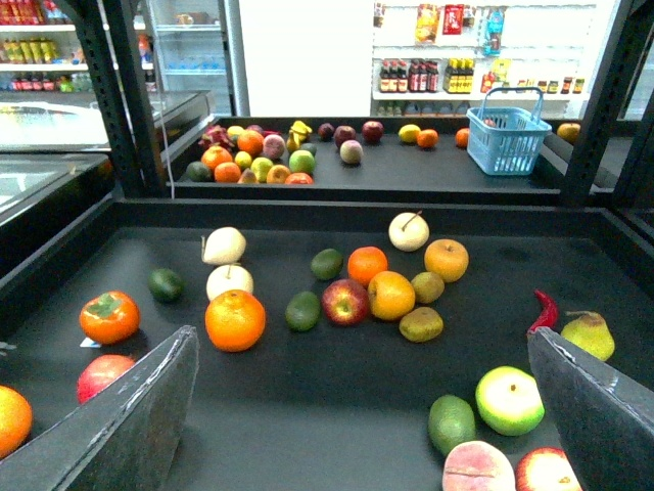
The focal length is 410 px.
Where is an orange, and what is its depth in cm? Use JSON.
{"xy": [235, 316], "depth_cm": 62.6}
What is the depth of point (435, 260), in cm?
81.3
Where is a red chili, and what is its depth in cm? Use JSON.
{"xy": [548, 317], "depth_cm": 69.5}
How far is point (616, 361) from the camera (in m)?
0.627
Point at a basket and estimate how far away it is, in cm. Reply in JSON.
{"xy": [505, 148], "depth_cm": 131.4}
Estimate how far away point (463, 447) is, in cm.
45.4
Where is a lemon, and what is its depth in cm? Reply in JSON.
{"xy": [410, 132], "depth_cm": 166.0}
